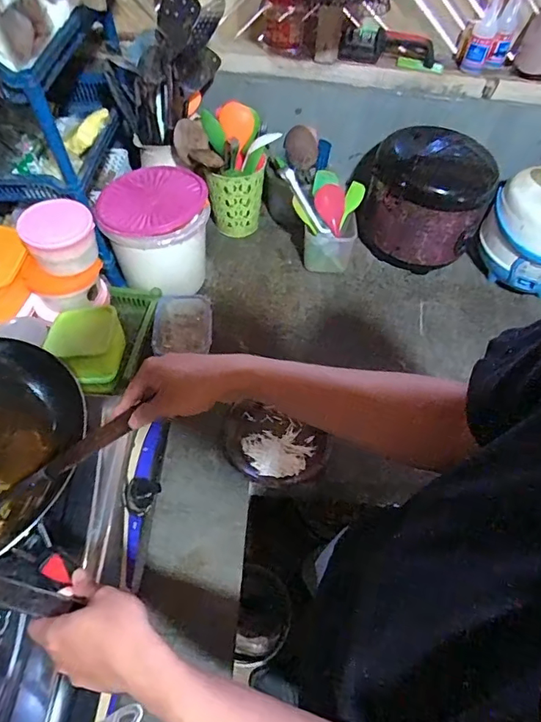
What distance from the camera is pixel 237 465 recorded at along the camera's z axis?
0.808m

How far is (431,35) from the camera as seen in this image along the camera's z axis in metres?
0.980

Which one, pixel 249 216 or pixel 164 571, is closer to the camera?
pixel 164 571

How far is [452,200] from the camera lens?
3.041ft

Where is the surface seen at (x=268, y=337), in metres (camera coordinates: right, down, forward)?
(-0.003, -0.052, 1.008)

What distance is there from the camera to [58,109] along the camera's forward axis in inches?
40.25

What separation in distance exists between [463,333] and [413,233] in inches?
9.45

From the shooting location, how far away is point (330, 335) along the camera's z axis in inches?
39.08

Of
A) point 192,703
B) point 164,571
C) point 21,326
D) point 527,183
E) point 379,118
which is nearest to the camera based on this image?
point 192,703

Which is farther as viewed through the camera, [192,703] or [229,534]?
[229,534]

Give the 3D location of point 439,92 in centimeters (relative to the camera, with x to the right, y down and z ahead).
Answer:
(37.7, -59.9, 101.2)

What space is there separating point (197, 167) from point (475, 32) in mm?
668

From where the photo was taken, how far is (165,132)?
0.948 m

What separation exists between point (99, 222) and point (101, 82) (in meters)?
0.385

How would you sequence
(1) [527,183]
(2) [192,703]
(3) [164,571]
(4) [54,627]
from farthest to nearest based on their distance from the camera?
(1) [527,183] > (3) [164,571] > (4) [54,627] > (2) [192,703]

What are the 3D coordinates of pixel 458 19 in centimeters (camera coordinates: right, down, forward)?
(40.0, -72.6, 95.6)

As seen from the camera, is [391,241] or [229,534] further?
[391,241]

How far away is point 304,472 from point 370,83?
33.54 inches

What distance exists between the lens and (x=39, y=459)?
64.8cm

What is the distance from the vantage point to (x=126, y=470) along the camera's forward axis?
705mm

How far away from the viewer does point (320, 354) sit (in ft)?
3.277

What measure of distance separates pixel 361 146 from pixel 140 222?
60.4 centimetres

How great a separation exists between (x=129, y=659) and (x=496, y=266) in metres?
1.003
